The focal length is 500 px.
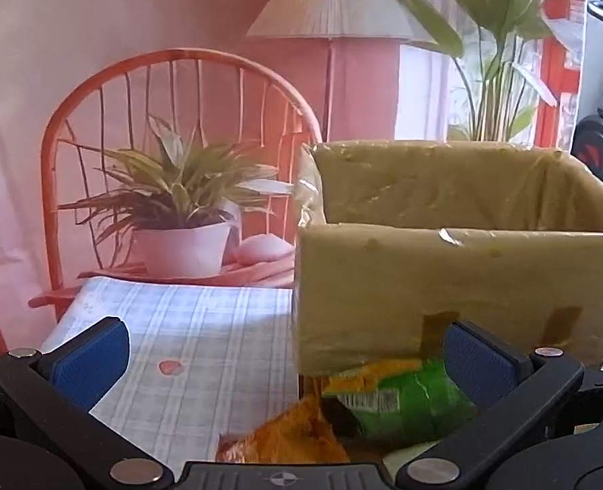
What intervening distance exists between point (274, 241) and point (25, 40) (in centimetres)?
44.6

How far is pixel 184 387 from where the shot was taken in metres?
0.485

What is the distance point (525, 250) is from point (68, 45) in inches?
21.38

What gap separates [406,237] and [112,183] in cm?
44.1

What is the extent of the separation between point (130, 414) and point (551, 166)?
0.499 metres

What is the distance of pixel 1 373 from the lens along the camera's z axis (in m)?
0.078

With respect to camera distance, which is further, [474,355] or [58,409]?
[474,355]

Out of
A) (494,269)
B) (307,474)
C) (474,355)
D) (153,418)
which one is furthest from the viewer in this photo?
(153,418)

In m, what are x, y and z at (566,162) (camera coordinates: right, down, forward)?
(0.278, -0.081, 0.469)

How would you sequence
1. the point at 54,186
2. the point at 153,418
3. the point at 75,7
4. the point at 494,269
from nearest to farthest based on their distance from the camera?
1. the point at 494,269
2. the point at 153,418
3. the point at 75,7
4. the point at 54,186

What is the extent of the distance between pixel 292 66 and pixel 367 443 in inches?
18.64

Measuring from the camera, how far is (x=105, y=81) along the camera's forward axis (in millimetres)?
564

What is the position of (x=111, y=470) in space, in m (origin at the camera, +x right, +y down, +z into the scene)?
(-0.026, 0.032, 0.061)

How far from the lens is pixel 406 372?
334 mm

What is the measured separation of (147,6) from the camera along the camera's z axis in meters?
0.537

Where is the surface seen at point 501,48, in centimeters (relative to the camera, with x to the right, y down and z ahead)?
(31.3, -29.7, 69.1)

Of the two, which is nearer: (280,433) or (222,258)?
(280,433)

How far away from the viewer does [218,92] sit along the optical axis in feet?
2.014

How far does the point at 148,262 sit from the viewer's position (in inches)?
27.27

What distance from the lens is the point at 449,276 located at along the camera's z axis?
345mm

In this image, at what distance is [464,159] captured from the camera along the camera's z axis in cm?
50.7

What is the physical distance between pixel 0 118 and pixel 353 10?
483 mm

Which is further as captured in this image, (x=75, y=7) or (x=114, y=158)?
(x=114, y=158)
